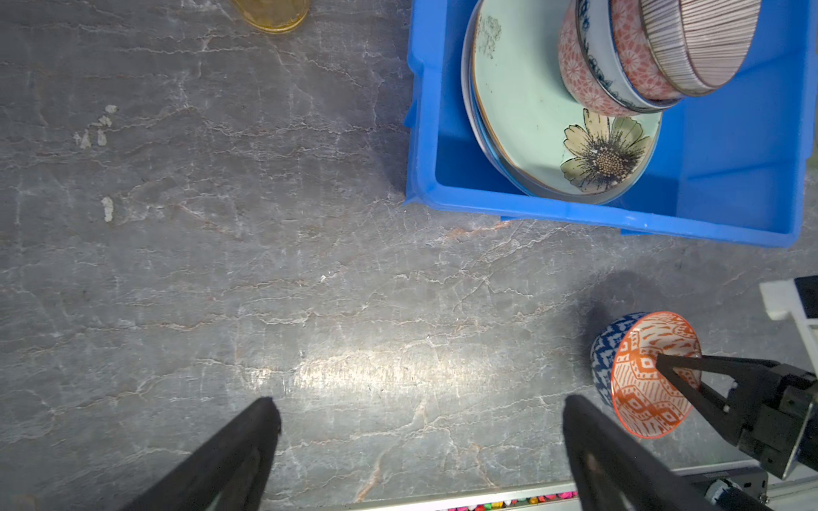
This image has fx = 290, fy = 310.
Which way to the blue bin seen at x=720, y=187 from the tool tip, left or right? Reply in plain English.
The blue bin seen at x=720, y=187 is positioned to the gripper's right.
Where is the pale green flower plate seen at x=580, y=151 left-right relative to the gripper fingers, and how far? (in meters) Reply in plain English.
The arm's lateral step to align the jaws with the pale green flower plate seen at x=580, y=151 is 0.159 meters to the right.
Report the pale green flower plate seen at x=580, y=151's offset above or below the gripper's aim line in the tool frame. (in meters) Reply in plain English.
The gripper's vertical error to the pale green flower plate seen at x=580, y=151, expressed in its own frame, is 0.045 meters up.
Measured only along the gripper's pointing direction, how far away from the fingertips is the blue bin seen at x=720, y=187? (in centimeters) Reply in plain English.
The fingertips would come level with the blue bin seen at x=720, y=187 after a forward move of 24.0 centimeters.
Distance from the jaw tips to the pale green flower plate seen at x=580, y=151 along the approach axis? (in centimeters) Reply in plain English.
The axial distance from the jaws to the pale green flower plate seen at x=580, y=151 is 21.7 centimeters.
